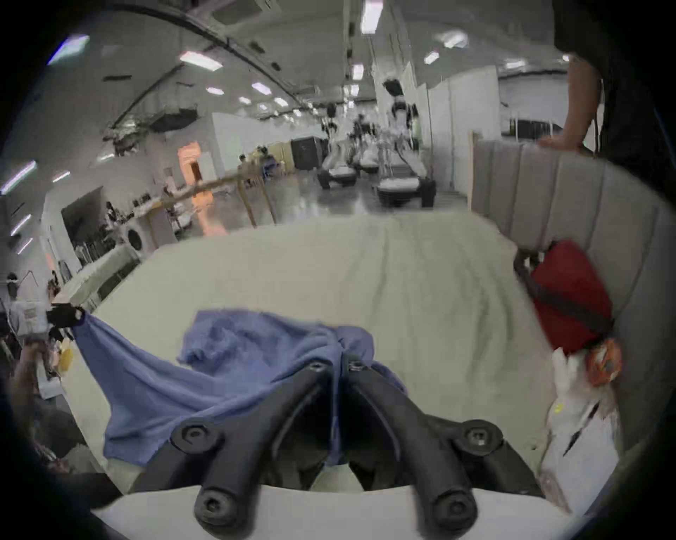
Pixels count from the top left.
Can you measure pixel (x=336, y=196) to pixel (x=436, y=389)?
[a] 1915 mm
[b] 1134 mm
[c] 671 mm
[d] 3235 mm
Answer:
[d]
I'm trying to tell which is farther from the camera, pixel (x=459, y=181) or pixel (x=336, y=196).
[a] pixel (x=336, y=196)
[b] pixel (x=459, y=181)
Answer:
[a]
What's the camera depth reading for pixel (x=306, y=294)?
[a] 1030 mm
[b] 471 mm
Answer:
[b]
